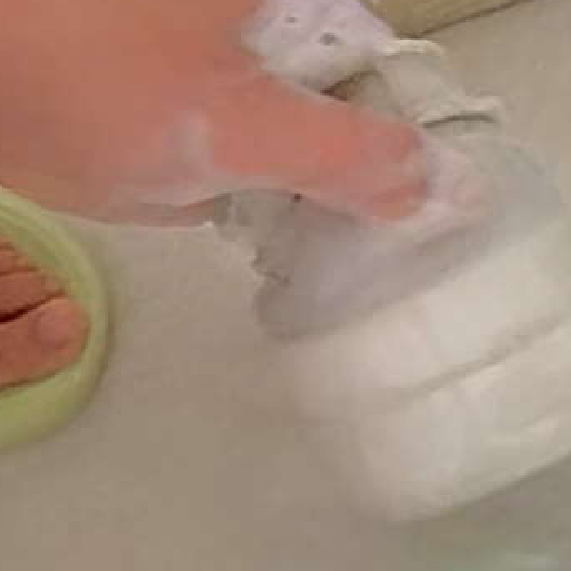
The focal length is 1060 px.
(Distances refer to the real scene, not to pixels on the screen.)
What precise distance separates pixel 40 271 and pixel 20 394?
5.2cm

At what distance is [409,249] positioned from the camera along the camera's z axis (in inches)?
9.35

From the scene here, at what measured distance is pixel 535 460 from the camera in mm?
228

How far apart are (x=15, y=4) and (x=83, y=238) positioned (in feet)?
0.855

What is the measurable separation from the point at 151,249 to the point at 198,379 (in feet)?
0.203

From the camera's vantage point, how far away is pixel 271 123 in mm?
224

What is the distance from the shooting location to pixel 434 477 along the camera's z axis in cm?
23.3

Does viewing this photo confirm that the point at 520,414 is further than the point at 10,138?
No

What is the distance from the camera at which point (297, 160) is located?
0.227m

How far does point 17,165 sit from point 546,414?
0.137 metres

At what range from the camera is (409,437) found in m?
0.233

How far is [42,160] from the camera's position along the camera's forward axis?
25.3 centimetres

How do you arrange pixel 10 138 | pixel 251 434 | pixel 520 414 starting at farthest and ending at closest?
1. pixel 251 434
2. pixel 10 138
3. pixel 520 414

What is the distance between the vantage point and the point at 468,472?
23.1 cm

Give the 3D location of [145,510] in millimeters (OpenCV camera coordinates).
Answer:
(-59, 96, 486)

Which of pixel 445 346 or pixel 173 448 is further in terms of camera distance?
pixel 173 448

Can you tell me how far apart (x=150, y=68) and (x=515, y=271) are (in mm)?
91

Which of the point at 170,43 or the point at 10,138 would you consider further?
the point at 10,138

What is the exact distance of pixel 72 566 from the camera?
18.92 inches

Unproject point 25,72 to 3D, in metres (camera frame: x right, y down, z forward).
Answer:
(-0.057, -0.047, 0.238)

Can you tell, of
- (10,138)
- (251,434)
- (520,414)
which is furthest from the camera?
(251,434)

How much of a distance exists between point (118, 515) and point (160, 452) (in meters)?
0.030

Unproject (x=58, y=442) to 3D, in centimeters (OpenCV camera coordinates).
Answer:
(-9.8, 6.7, 49.5)
